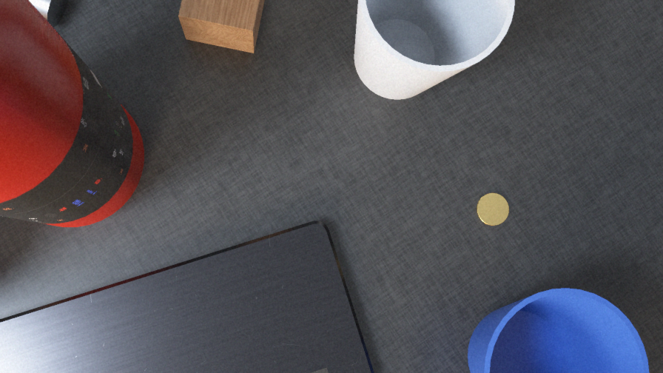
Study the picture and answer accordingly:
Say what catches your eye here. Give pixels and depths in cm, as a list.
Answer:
- cup (424, 41): 47.1 cm
- coin (492, 209): 46.5 cm

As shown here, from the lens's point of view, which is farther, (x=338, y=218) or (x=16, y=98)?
(x=338, y=218)

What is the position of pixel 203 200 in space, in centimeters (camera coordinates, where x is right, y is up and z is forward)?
(-8.0, -0.9, 45.0)

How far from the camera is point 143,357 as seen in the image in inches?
16.70

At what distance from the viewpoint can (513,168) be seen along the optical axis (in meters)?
0.471

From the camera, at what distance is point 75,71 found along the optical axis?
11.32 inches

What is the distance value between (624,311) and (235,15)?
1.023 ft

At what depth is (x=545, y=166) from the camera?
0.473m

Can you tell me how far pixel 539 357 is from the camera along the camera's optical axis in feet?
1.493

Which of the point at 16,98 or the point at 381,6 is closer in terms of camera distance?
the point at 16,98

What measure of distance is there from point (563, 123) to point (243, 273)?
0.233 meters

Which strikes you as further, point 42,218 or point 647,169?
point 647,169

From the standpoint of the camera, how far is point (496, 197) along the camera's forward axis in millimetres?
466

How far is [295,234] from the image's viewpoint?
441mm

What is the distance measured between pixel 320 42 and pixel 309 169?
0.084 meters

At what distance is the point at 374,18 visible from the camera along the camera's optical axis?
17.91 inches

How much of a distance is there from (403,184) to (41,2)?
0.249 meters

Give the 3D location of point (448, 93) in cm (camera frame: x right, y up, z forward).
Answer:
(7.7, 6.1, 47.2)
